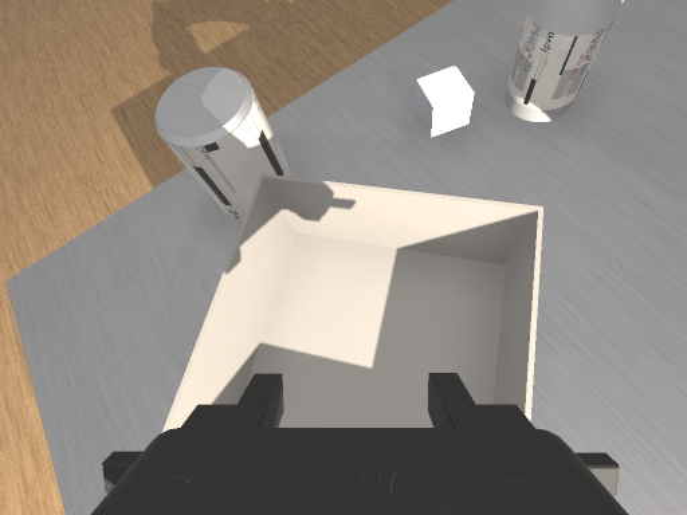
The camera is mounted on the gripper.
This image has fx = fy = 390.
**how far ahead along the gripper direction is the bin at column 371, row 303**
15.6 cm

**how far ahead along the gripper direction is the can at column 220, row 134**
12.7 cm

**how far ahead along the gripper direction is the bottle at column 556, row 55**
17.4 cm

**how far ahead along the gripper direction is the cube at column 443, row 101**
20.9 cm

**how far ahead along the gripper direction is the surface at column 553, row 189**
19.2 cm

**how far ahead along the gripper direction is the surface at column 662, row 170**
18.8 cm

